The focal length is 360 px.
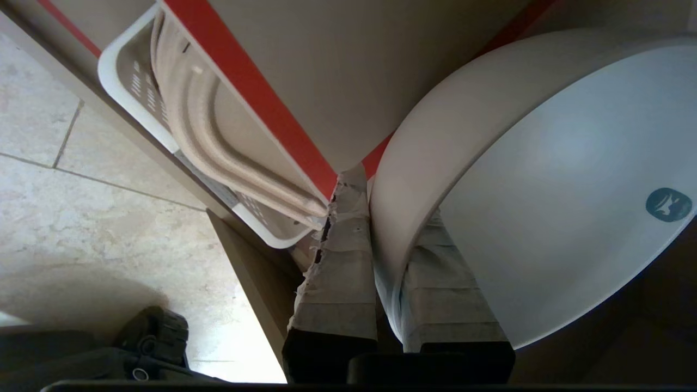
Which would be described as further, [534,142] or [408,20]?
[534,142]

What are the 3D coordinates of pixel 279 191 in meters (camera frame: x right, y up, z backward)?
(-0.047, 0.005, -0.243)

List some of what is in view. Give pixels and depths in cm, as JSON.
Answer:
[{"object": "dish", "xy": [550, 179], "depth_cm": 18.1}]

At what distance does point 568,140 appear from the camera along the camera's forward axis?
0.169m

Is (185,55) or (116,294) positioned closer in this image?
(185,55)

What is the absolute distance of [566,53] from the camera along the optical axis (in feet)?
0.279

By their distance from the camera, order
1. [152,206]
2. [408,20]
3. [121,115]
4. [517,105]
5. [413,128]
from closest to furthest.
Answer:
[517,105] → [413,128] → [408,20] → [121,115] → [152,206]

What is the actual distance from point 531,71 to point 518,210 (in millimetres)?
120

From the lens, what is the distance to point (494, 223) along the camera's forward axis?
0.646 feet

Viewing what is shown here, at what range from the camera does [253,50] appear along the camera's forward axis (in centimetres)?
10.9

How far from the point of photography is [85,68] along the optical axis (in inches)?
16.73

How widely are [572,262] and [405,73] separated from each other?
138mm

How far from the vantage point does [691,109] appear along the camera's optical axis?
0.428 ft

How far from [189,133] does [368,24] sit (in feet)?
0.436

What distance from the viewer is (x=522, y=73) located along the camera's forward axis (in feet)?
0.288

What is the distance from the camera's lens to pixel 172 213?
0.617m

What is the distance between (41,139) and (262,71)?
0.543 metres

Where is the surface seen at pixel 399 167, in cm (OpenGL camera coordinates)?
(1.5, 1.0, -10.5)
